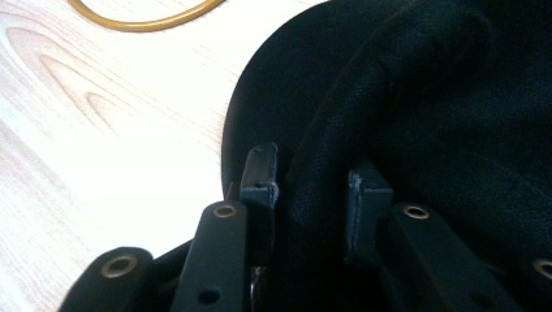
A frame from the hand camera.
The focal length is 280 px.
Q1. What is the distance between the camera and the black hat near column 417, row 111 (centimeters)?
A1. 11.6 centimeters

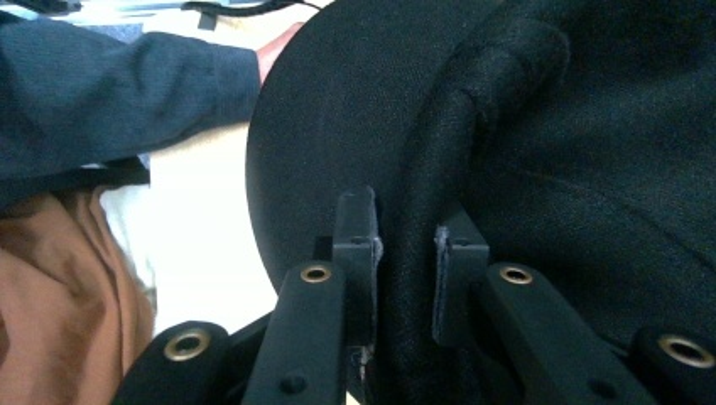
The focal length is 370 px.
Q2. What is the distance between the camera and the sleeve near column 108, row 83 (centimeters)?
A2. 33.0 centimeters

